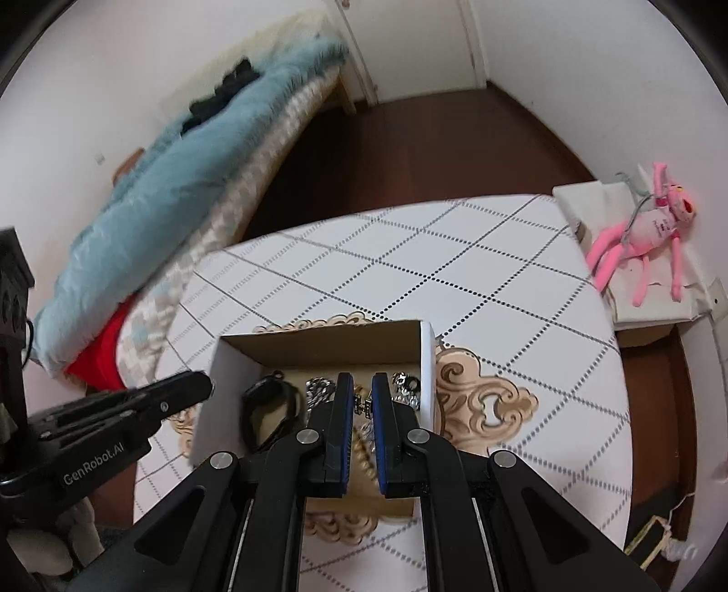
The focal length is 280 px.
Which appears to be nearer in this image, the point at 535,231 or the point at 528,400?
the point at 528,400

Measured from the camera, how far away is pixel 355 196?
1123mm

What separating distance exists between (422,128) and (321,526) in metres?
1.682

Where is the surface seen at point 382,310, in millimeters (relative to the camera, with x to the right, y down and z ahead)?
(20, 1, 269)

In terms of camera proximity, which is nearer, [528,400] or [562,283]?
[528,400]

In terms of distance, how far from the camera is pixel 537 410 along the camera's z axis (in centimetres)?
17.7

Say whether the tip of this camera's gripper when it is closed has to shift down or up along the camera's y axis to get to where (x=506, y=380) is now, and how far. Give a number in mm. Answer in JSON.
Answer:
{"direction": "down", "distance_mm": 20}

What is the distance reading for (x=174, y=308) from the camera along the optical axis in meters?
0.415

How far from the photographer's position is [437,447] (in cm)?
7.1

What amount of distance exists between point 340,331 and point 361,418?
0.080m

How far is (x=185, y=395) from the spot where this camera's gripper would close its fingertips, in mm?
101

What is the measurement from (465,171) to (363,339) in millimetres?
1091

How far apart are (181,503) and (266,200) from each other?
5.012 ft

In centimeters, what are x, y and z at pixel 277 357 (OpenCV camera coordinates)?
(-7.6, 4.3, 24.4)

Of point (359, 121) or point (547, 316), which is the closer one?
point (547, 316)

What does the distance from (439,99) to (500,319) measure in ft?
6.502

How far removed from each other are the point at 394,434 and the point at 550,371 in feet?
0.586

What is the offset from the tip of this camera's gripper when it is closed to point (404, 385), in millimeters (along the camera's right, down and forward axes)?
(33, 25, 92)

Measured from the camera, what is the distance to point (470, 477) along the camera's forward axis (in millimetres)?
63

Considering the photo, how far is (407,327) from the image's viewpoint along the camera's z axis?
7.07 inches

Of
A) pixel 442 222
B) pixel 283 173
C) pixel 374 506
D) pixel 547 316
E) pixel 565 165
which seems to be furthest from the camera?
pixel 283 173

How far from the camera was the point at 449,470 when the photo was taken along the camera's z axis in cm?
6.1

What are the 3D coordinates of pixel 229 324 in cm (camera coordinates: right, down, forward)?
(-16.8, 1.9, 32.8)

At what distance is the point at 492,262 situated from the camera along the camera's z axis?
0.255m

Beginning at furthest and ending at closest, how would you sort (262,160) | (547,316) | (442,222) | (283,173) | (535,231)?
(283,173) > (262,160) > (442,222) > (535,231) > (547,316)

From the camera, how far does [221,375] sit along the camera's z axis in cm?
21.9

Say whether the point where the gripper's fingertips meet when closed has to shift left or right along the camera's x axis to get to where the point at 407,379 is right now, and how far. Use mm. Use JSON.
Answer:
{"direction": "right", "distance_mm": 36}
